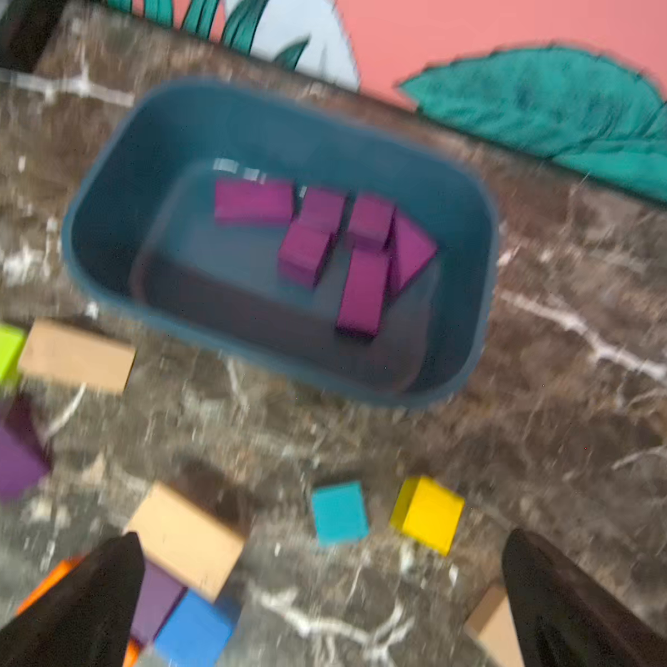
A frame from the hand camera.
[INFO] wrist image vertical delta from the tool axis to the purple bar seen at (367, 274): up: 0.4 inches
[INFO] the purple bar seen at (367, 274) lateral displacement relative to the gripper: right: 1.4 inches
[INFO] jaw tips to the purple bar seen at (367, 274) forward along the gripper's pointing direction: 7.8 inches
